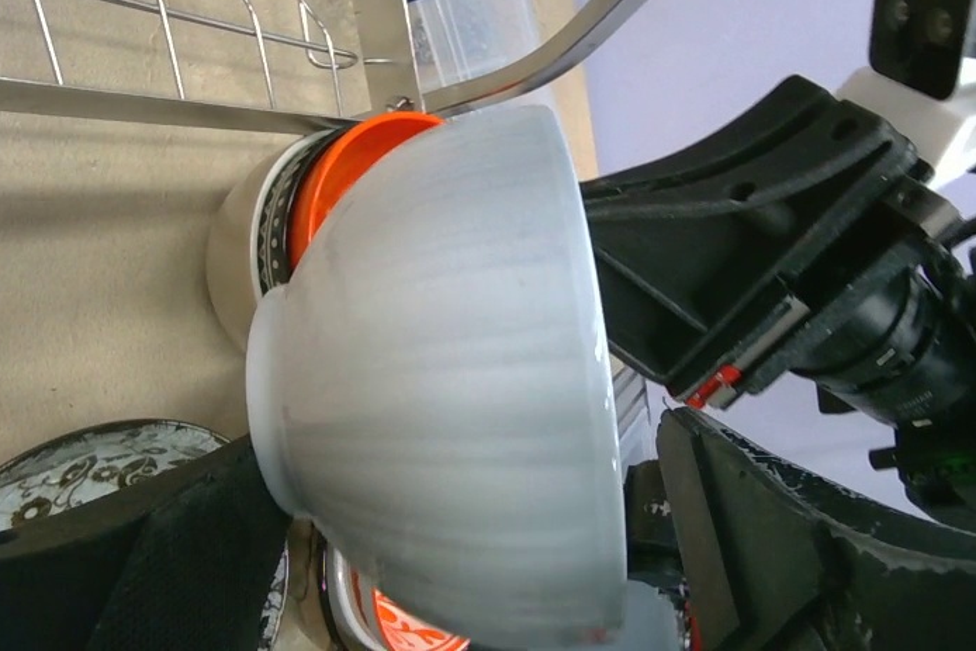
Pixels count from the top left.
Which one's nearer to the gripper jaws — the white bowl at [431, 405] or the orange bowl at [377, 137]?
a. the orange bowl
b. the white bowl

b. the white bowl

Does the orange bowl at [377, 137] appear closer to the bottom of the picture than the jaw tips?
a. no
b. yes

a. no

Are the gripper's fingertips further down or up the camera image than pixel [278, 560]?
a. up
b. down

a. up

